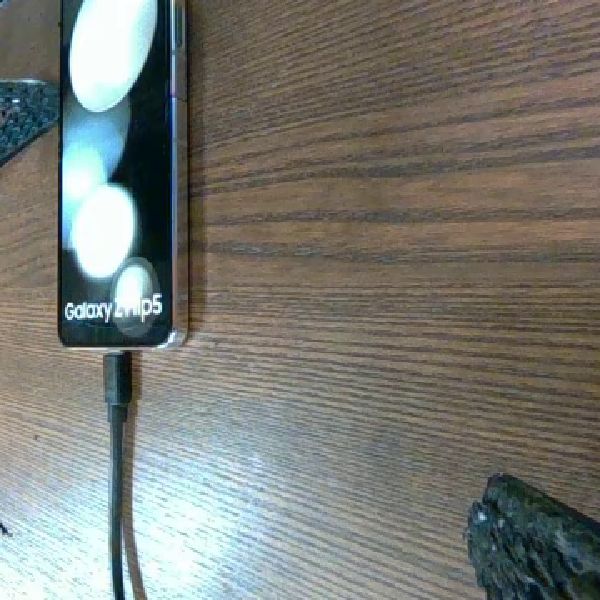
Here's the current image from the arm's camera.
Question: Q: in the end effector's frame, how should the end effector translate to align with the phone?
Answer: Left 3.7cm, up 4.2cm

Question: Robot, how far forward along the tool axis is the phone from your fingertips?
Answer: 12.8cm

